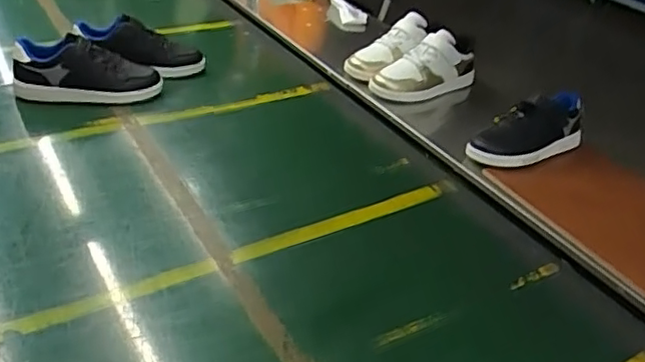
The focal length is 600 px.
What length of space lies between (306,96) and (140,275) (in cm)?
53.0

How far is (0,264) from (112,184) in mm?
191

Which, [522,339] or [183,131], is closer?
[522,339]

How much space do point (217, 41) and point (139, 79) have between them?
35.9cm

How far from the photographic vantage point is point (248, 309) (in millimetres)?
667

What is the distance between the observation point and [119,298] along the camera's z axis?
2.147ft

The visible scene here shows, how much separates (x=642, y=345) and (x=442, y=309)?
228 millimetres

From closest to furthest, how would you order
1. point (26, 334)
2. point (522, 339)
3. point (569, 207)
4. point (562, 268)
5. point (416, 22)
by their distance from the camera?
1. point (26, 334)
2. point (522, 339)
3. point (562, 268)
4. point (569, 207)
5. point (416, 22)

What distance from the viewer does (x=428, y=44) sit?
1.09 metres

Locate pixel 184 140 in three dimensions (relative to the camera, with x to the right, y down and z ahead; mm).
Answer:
(-218, -64, 951)

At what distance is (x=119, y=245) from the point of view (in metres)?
0.74

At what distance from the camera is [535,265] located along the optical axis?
2.557 ft

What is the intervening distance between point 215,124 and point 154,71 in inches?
7.96

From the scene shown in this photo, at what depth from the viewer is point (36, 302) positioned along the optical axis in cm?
64.6

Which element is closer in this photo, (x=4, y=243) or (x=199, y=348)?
(x=199, y=348)

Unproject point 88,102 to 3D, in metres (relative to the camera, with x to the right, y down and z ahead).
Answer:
(-0.393, -0.132, 1.012)

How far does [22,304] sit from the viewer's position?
0.64 meters

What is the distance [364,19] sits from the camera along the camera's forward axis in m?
1.41

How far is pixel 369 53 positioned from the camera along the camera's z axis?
115.9 cm

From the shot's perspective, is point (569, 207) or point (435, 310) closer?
point (435, 310)

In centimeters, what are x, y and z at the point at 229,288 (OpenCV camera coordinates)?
(-10.5, 12.2, 68.3)

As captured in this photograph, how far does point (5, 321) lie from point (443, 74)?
800 millimetres

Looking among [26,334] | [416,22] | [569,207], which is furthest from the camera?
[416,22]
